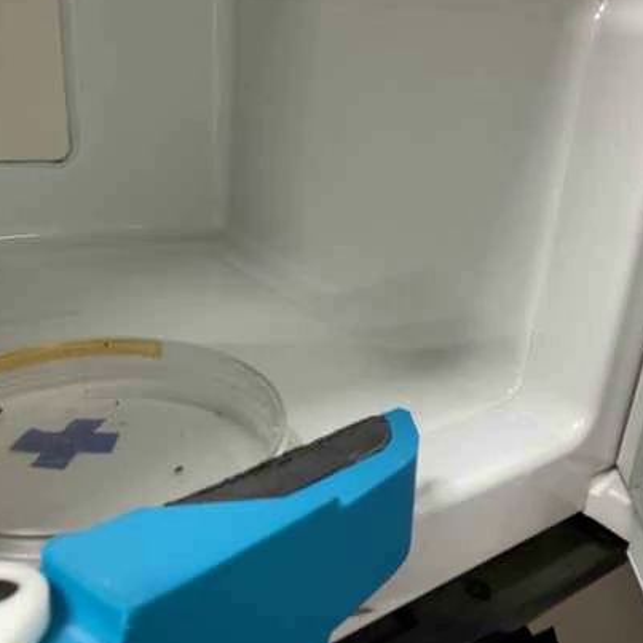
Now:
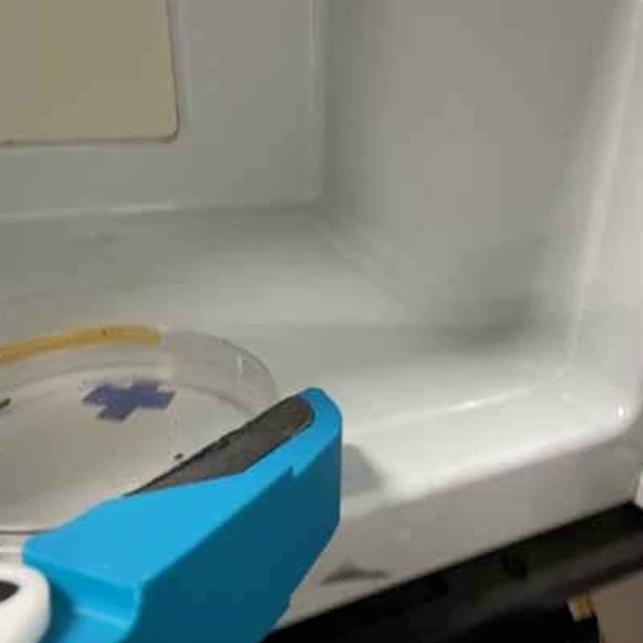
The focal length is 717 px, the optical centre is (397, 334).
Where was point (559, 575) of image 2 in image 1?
[525, 592]
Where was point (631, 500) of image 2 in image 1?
[580, 511]
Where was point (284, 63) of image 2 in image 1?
[188, 87]
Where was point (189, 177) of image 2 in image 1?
[82, 204]
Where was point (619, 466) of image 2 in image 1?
[572, 479]
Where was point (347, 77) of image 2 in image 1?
[258, 104]
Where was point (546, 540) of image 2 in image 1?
[508, 559]
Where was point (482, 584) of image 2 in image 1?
[456, 610]
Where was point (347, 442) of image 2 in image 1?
hidden
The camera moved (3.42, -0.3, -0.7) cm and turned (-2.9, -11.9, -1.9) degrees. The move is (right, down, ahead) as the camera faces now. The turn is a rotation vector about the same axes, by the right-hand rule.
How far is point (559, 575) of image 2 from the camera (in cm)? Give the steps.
Match in image 1: (525, 592)
Lens distortion: small
Without the rotation = (525, 592) rotated by (2.9, 11.9, 1.9) degrees = (675, 572)
Parallax in x = 675 − 559 = 116 px
Pixels from centre = 675 − 397 = 278 px
Depth = (focal length × move right − pixels from centre × move ahead) ÷ parallax = (717 × 3.42 − 278 × (-0.7)) ÷ 116 = (2452.14 − (-194.6)) ÷ 116 = 2646.74 ÷ 116 = 22.8 cm
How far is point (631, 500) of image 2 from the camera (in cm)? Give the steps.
Match in image 1: (580, 511)
Lens distortion: small
Without the rotation = (580, 511) rotated by (2.9, 11.9, 1.9) degrees = (741, 494)
Parallax in x = 741 − 631 = 110 px
Pixels from centre = 741 − 397 = 344 px
Depth = (focal length × move right − pixels from centre × move ahead) ÷ parallax = (717 × 3.42 − 344 × (-0.7)) ÷ 110 = (2452.14 − (-240.8)) ÷ 110 = 2692.94 ÷ 110 = 24.5 cm
